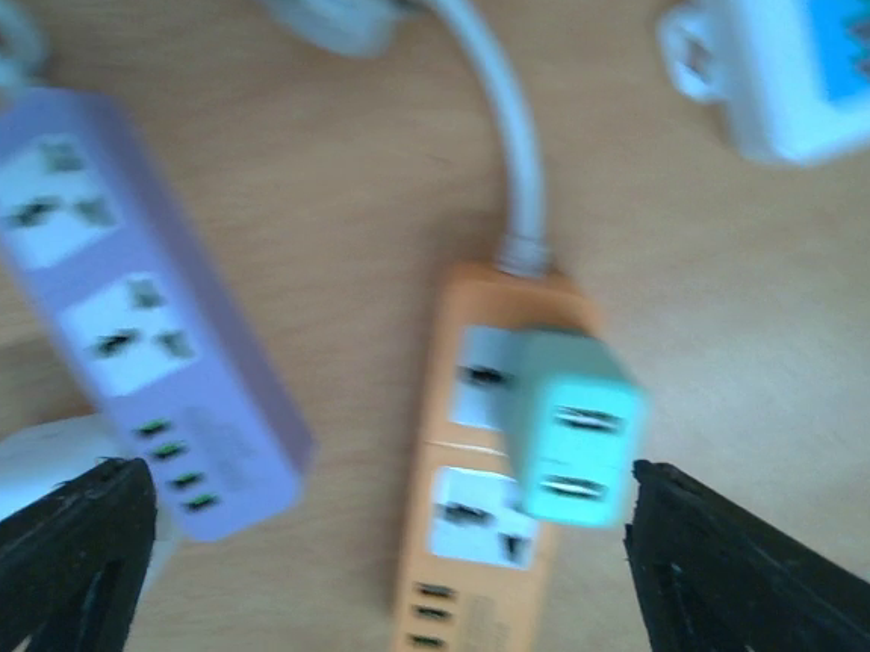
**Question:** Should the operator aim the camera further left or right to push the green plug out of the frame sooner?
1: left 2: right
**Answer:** 1

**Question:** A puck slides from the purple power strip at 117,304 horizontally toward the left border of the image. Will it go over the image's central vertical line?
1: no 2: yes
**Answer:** 1

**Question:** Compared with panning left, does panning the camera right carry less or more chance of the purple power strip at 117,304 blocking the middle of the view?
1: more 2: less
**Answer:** 2

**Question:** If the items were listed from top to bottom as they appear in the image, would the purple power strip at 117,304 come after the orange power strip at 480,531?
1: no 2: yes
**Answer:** 1

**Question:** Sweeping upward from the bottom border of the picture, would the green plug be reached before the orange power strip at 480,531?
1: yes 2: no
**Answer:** 2

